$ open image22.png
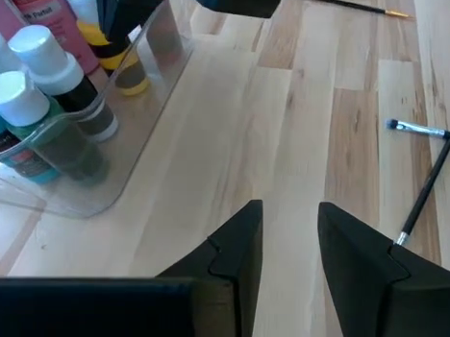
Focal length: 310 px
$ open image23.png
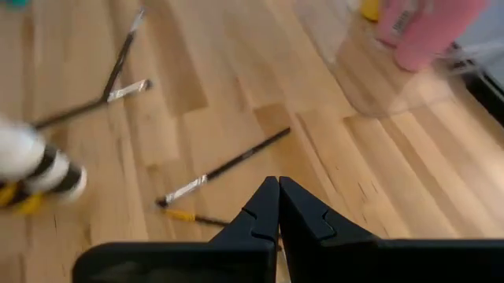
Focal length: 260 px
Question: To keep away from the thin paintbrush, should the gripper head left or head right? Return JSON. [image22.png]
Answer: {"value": "left"}

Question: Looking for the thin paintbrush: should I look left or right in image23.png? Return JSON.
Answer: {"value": "left"}

